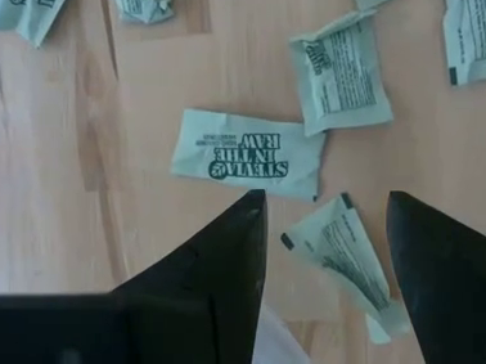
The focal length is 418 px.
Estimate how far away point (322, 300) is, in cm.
18.0
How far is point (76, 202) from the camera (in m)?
0.187
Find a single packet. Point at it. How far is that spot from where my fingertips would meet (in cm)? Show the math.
Where the fingertips would meet: pixel (329, 209), depth ≈ 11.0 cm
Single packet: pixel (341, 255), depth ≈ 17.2 cm
Ahead = object depth − fingertip depth = 17.2 − 11.0 = 6.2 cm
Right of the fingertips ≈ 1.1 cm
Down from the fingertips ≈ 3.0 cm
Total distance = √(ahead² + right² + down²) = √(6.2² + 1.1² + 3.0²) = 7.0 cm
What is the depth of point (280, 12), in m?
0.166
